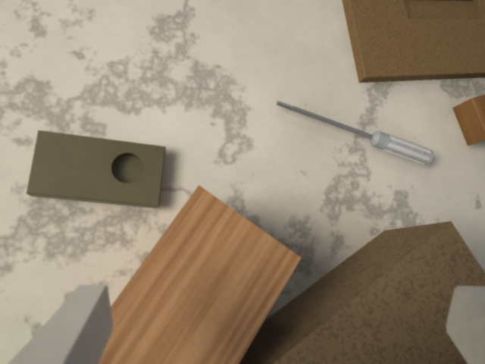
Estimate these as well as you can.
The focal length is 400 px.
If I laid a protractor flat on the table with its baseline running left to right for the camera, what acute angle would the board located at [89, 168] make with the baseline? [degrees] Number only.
4
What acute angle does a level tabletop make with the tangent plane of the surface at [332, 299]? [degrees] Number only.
90
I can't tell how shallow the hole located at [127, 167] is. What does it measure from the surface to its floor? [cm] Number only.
0.6
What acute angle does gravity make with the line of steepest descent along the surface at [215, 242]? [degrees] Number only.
90
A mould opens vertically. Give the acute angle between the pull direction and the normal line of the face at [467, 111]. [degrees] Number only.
90
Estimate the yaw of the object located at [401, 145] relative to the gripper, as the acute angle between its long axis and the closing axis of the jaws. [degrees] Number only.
15
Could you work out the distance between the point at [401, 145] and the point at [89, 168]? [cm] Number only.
18.7
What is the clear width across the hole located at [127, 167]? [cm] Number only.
1.7
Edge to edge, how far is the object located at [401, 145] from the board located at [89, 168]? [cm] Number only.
7.3
